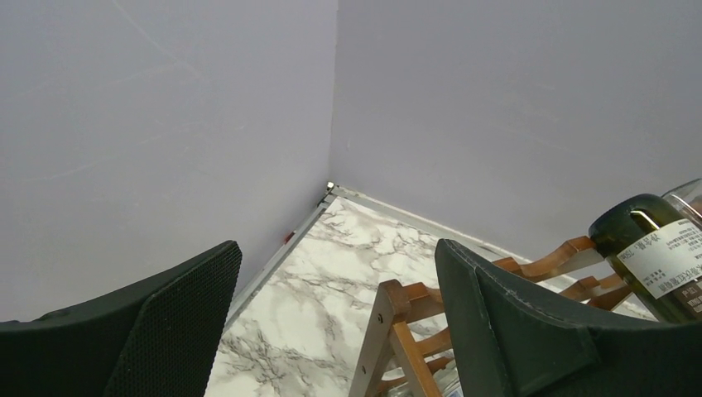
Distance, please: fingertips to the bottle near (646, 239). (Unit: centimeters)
About 30.8 centimetres
